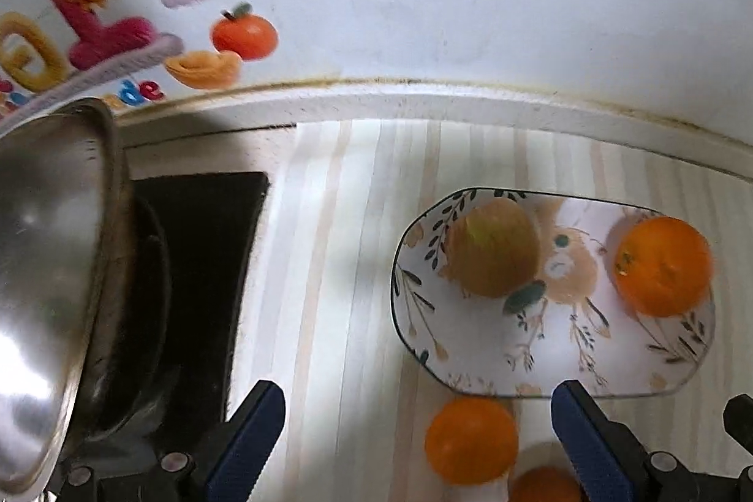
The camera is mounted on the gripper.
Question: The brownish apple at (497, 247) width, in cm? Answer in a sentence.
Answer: The span of the brownish apple at (497, 247) from edge to edge is 6.5 cm.

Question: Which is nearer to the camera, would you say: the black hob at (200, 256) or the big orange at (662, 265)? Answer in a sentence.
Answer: Of the black hob at (200, 256) and the big orange at (662, 265), the camera is closer to the big orange.

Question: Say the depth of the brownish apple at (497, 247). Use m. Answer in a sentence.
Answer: From the lens, the brownish apple at (497, 247) is about 0.234 m away.

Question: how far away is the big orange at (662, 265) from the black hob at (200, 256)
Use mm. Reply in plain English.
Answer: Straight-line distance, the black hob at (200, 256) to the big orange at (662, 265): 375 mm.

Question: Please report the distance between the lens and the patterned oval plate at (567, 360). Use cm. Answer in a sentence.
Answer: From the viewpoint of this photo, the patterned oval plate at (567, 360) is 26.3 cm away.

